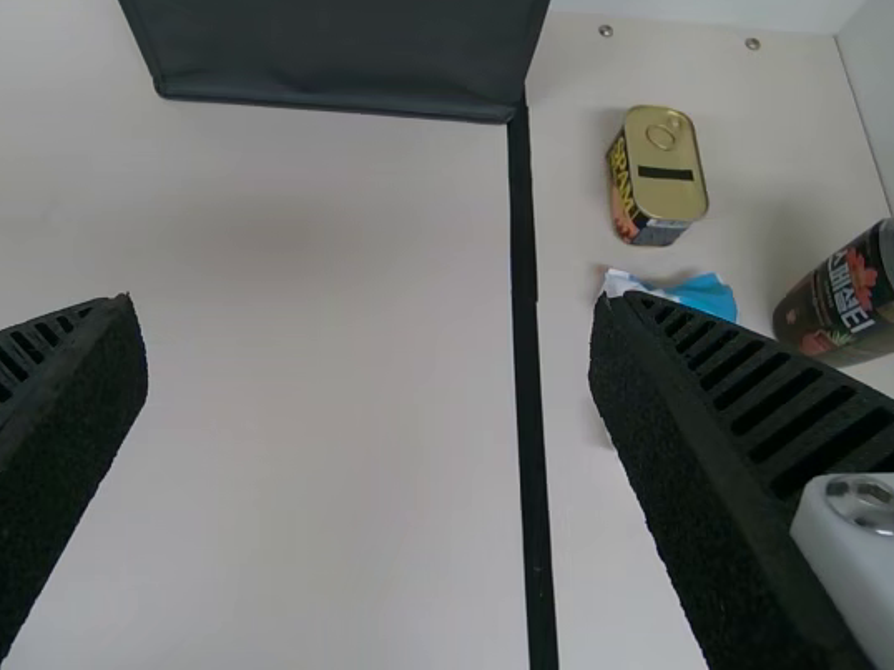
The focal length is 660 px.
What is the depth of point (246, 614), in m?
0.378
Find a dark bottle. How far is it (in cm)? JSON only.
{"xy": [873, 300], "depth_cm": 38.6}
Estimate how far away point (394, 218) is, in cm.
49.8
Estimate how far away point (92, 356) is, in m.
0.096
